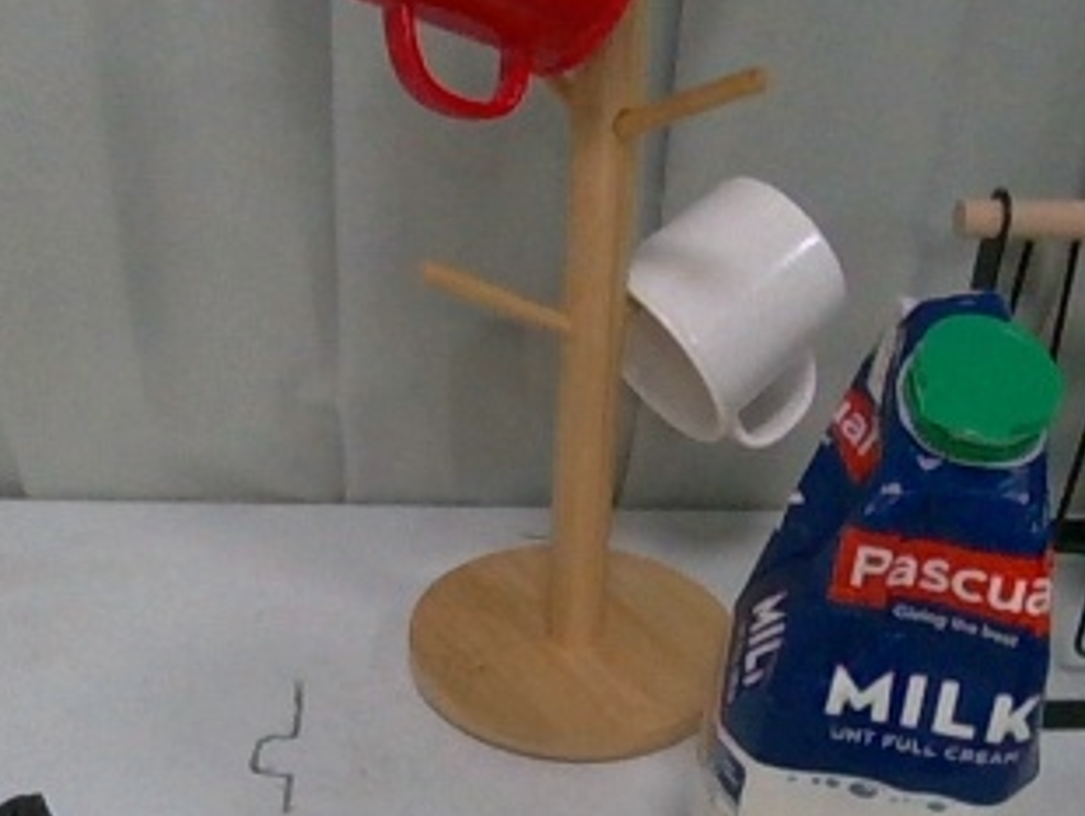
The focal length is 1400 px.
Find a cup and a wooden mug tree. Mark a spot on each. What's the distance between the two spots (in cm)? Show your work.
Cup: pixel (733, 288), depth ≈ 46.7 cm
Wooden mug tree: pixel (568, 646), depth ≈ 52.9 cm
Offset across the image ≈ 13.5 cm
Depth offset = 52.9 − 46.7 = 6.2 cm
Total distance = √(offset across the image² + depth offset²) = √(13.5² + 6.2²) = 14.9 cm
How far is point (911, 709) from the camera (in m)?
0.308
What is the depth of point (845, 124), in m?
0.514
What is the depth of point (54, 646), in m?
0.545
